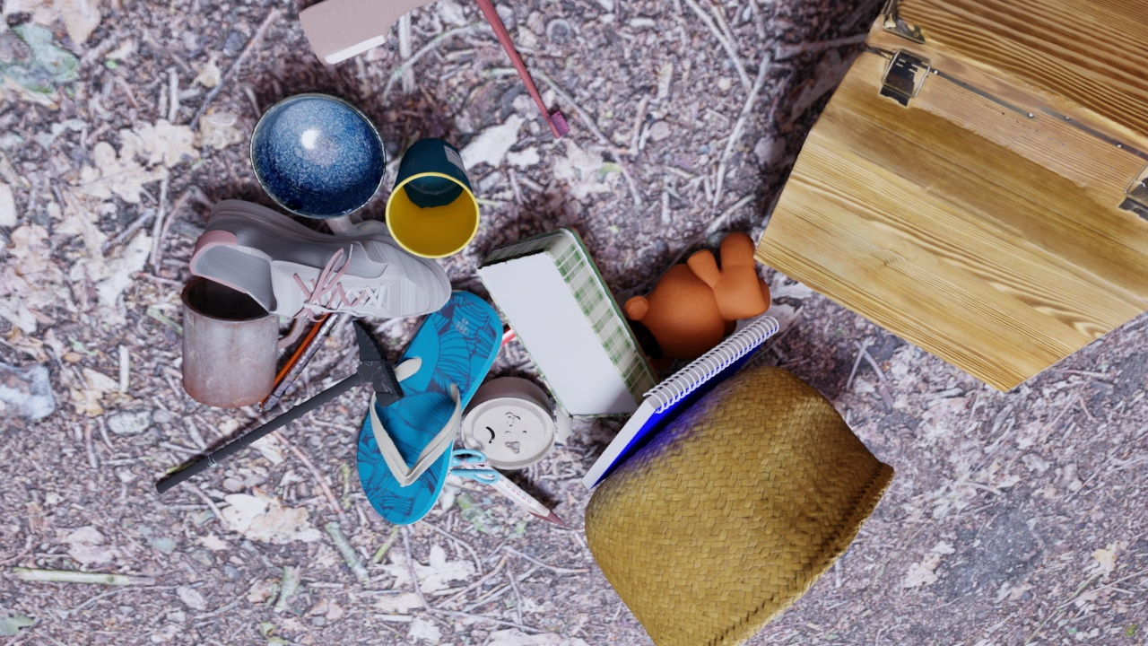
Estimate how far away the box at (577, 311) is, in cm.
83.5
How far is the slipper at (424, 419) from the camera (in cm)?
87.8
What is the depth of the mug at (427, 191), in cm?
74.0
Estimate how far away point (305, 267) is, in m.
0.71
